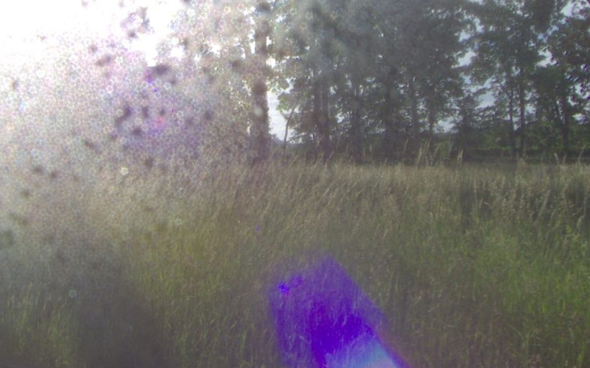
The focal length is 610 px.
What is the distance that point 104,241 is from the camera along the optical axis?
15.1ft

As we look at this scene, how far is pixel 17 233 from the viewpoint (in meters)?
5.70

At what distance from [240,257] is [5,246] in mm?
2718

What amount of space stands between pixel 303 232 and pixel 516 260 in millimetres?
1323

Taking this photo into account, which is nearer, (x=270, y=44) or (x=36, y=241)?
(x=36, y=241)

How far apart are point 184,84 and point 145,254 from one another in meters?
17.2

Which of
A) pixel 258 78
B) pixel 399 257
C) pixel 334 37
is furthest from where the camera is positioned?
pixel 258 78

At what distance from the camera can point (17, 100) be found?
79.0 feet

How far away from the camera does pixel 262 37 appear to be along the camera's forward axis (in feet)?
64.9

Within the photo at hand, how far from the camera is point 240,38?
71.1ft

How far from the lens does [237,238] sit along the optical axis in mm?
5034

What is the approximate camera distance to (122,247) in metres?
4.42

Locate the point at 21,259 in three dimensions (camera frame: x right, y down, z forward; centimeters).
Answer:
(-246, 66, 519)

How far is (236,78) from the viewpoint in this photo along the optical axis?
1977 cm

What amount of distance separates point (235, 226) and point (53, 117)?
23431mm

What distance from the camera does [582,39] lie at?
50.9 m

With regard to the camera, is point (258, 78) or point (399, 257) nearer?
point (399, 257)

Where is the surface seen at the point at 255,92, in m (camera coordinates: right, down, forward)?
(-1.34, -2.87, 19.85)

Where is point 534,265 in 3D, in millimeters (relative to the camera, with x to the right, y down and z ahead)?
(1363, 453, 3772)

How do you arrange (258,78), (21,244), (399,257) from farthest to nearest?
(258,78) → (21,244) → (399,257)

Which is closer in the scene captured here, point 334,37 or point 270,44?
point 334,37

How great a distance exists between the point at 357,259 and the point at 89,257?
2.01 metres

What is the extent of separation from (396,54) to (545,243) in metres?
44.9
